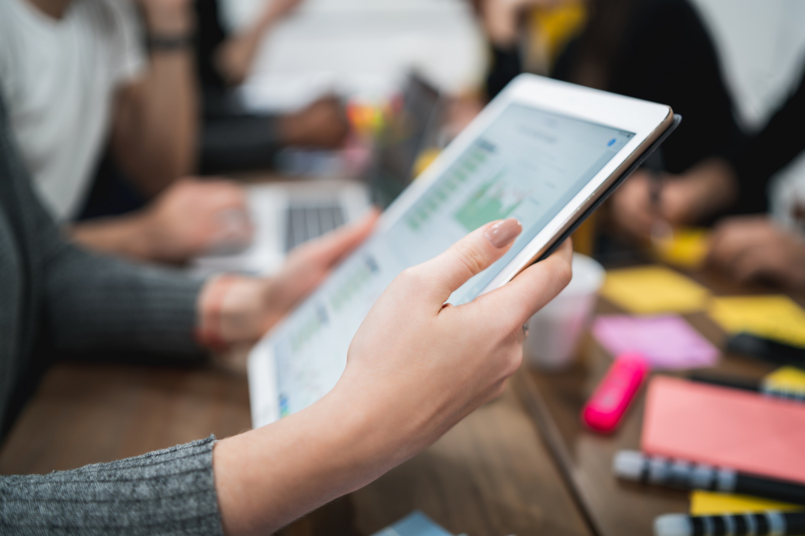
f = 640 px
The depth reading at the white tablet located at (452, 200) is 12.9 in.
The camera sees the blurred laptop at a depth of 27.6 in.
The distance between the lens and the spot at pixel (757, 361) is 16.1 in.
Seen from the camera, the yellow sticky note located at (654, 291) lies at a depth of 19.6 in.
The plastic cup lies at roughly 15.2 in from the camera.
